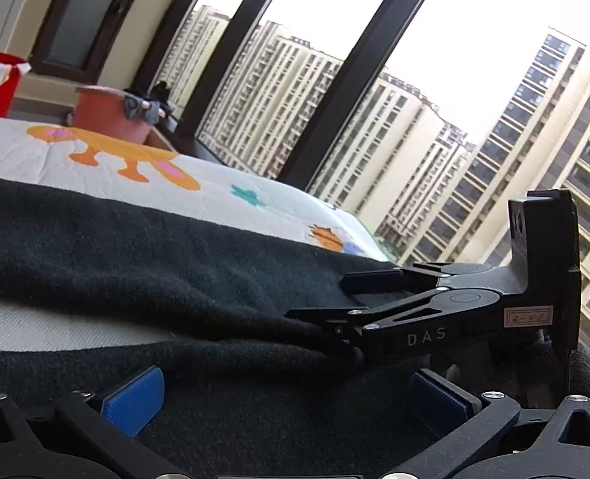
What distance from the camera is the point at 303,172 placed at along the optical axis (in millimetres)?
1161

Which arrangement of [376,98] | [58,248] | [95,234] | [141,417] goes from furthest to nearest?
[376,98]
[95,234]
[58,248]
[141,417]

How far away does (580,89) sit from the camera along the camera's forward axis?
2.379 feet

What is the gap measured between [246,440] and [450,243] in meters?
0.910

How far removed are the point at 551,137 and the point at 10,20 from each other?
7.318 ft

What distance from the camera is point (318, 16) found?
1240mm

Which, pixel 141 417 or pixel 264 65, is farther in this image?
pixel 264 65

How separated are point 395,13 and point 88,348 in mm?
1158

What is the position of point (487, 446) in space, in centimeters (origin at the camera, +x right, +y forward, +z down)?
(4.2, 6.8, 4.4)

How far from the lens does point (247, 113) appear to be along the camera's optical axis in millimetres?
1439

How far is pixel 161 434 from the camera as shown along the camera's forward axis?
0.127m

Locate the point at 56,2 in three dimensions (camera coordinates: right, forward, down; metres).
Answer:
(-1.188, 1.409, -1.251)

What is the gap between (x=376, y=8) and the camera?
104.1 cm

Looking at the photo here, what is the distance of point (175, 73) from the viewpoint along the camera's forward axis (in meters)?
1.857

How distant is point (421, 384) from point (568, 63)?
1049mm

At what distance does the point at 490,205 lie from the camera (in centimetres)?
88.2

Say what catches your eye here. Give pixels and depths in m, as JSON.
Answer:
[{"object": "dark knit garment", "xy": [88, 252], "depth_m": 0.191}]

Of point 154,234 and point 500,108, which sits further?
point 500,108
